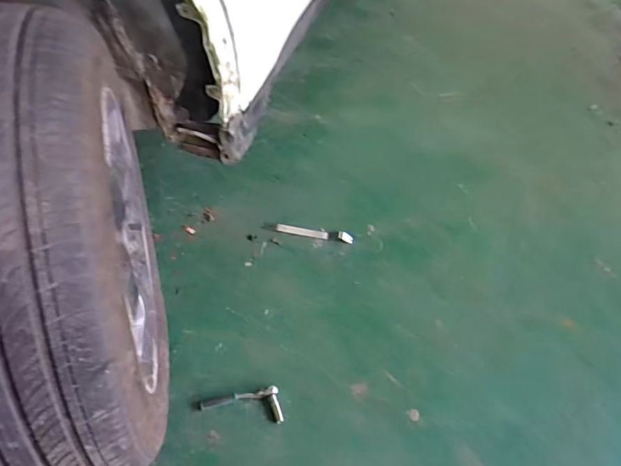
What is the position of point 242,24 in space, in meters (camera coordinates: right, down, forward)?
(-0.155, -0.475, 1.023)

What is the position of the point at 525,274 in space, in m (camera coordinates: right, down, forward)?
(0.547, 0.106, 1.143)

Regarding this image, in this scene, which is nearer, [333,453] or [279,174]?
[333,453]

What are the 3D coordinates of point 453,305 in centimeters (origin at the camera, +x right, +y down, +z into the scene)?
(32.6, 16.5, 102.4)

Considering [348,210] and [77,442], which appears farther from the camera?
[348,210]

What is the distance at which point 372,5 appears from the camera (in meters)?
1.90

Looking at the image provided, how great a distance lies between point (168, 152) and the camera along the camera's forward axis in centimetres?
130.8

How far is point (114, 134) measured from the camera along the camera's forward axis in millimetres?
731

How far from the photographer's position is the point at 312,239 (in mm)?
1143

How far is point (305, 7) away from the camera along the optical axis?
1113 mm

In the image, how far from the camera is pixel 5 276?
375mm

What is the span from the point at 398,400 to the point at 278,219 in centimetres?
54.1

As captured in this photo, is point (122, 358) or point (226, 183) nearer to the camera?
point (122, 358)

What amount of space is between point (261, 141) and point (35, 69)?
0.94 meters

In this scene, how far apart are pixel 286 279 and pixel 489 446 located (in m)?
0.54

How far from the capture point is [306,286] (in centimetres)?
104.2

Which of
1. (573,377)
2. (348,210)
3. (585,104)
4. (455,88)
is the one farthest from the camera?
(455,88)

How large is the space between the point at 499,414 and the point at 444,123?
0.84m

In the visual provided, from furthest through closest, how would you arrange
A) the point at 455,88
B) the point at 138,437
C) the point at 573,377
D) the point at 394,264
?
the point at 455,88, the point at 394,264, the point at 573,377, the point at 138,437

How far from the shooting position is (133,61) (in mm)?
804

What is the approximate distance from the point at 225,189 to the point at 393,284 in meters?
0.53

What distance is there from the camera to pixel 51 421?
418 mm

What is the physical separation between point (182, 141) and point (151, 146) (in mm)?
390
